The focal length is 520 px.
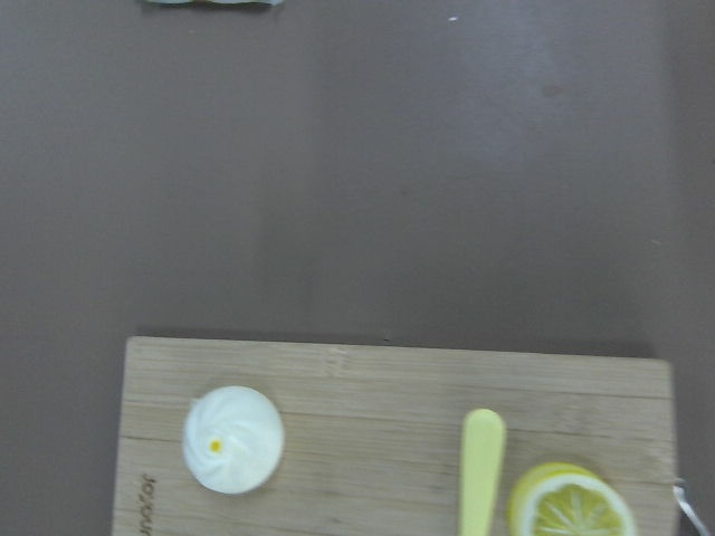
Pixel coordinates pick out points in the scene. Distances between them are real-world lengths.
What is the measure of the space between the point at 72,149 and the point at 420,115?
260mm

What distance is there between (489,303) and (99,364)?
27.0cm

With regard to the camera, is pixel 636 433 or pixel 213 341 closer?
pixel 636 433

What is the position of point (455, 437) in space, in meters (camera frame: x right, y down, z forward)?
(0.055, 0.098, 0.295)

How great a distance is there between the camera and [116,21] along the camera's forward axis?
0.393 m

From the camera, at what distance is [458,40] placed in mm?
341

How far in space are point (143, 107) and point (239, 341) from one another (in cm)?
18.9

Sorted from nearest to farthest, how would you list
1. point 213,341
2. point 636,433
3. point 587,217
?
point 636,433 < point 587,217 < point 213,341

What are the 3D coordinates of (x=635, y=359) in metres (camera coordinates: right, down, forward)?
(0.153, 0.051, 0.285)

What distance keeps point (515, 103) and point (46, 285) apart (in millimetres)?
352

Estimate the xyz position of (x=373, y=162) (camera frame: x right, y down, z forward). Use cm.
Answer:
(1.0, -6.9, 34.2)

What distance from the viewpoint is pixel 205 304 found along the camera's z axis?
0.352 m

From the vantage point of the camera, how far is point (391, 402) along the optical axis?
305mm

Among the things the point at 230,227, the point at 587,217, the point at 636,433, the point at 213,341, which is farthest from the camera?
the point at 230,227

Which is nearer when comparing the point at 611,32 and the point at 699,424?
the point at 699,424

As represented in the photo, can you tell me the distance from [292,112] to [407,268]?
135mm

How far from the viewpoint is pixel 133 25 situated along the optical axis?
1.277 feet

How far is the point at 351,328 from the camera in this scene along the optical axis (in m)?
0.331

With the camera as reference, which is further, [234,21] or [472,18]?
[234,21]

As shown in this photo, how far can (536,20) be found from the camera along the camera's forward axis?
1.092 feet

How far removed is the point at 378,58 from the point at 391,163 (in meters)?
0.074

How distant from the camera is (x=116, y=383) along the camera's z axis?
35.8cm

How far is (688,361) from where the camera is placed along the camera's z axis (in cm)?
29.2
